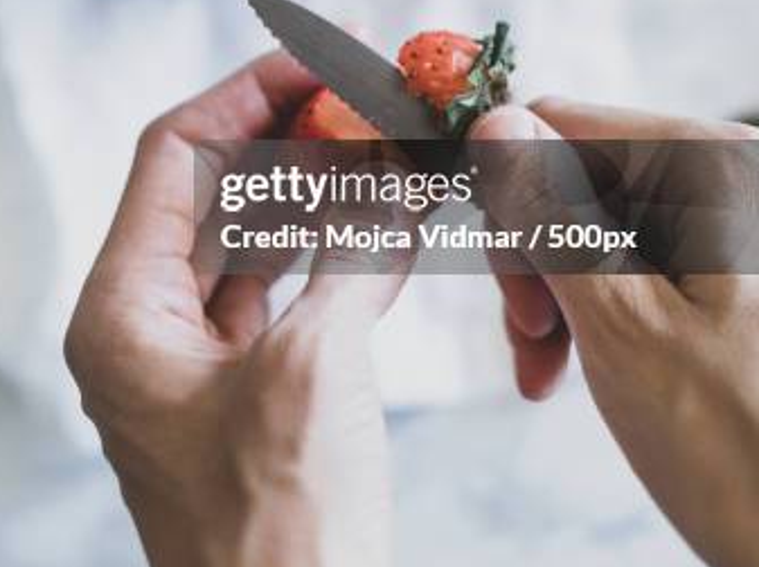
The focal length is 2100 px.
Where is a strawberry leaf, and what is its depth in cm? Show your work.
Position in the image: (483, 82)
Edge pixels: (453, 138), (510, 32)
Size in the image = sqrt((510 - 453)^2 + (138 - 32)^2) = 120 px
True size: about 3.0 cm
Distance from the camera = focal length * true size / size in the image = 2100 * 3.0 / 120 = 52.5 cm
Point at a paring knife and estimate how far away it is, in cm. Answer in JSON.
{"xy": [350, 70], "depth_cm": 51.9}
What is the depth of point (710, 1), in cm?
81.8
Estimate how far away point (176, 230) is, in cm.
58.4
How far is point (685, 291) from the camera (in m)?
0.523
